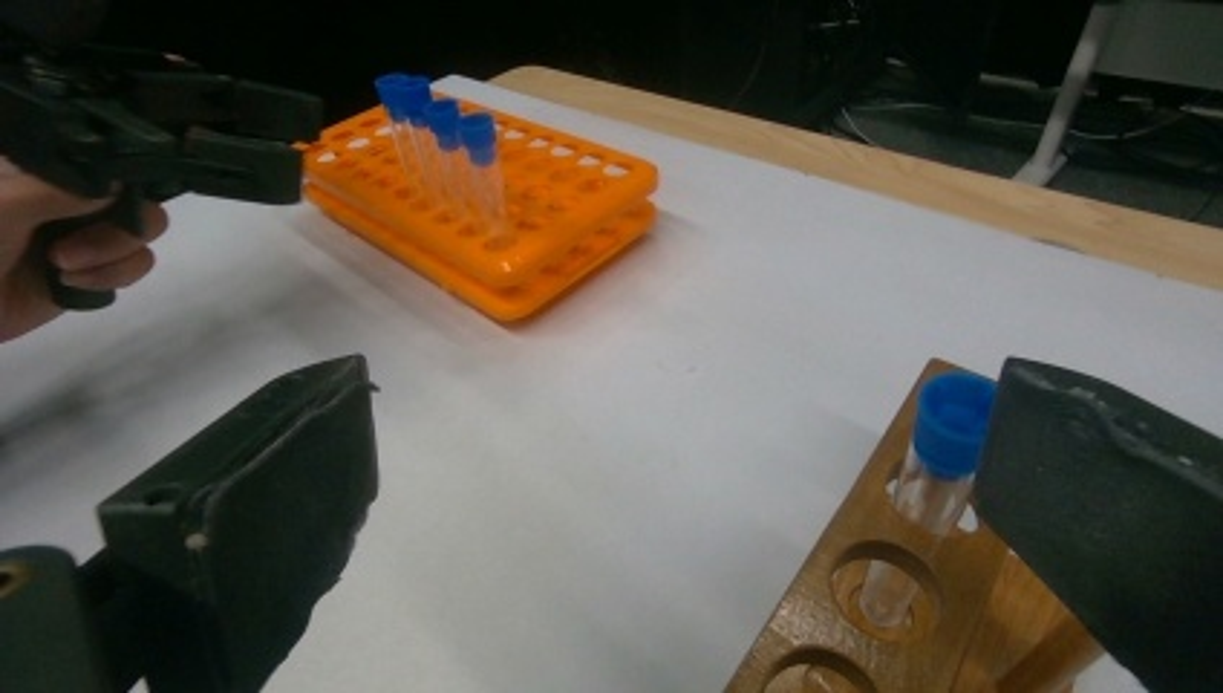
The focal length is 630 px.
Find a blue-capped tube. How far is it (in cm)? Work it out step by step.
Pixel: (477, 125)
Edges: (475, 113), (492, 236)
Size in pixels = sqrt((492 - 475)^2 + (236 - 113)^2) = 124 px
True size ≈ 5.9 cm
Depth = focal length * true size / size in pixels = 630 * 5.9 / 124 = 30.0 cm
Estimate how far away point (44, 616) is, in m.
0.049
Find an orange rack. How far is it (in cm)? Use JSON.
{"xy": [578, 186], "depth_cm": 35.3}
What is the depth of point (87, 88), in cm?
24.0
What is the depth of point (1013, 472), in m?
0.080
